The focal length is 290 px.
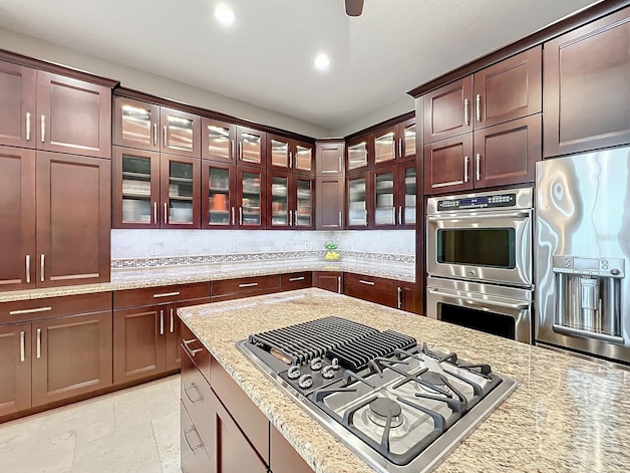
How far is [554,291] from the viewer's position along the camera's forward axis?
1798mm

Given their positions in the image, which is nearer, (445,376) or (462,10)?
(445,376)

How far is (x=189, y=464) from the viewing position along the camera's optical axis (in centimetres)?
145

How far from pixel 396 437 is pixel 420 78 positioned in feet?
11.1

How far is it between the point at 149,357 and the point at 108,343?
349 millimetres

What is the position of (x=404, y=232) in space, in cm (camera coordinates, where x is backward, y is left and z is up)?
(-362, -110, 5)

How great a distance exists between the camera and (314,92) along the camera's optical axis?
11.2 ft

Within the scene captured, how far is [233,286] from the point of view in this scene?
3.03 meters

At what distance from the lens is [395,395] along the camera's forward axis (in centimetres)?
72

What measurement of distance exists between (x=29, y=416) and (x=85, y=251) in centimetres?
122

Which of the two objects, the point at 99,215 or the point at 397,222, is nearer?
the point at 99,215

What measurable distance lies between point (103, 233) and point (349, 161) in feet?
9.40

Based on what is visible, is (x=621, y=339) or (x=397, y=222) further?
(x=397, y=222)

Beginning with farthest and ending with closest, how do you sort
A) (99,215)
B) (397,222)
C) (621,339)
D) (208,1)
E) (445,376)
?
(397,222)
(99,215)
(208,1)
(621,339)
(445,376)

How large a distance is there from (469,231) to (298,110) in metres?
2.74

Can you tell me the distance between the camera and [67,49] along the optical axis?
2579 millimetres

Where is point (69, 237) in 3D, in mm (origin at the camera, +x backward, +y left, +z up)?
(-2297, 1932, -7)

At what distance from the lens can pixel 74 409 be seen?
2199 mm

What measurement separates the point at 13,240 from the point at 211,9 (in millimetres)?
2188

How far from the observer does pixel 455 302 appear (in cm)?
227

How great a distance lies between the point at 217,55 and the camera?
2.67 meters

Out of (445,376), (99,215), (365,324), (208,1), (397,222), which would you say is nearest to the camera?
(445,376)

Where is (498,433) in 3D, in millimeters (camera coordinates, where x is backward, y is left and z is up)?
(-595, -370, -397)
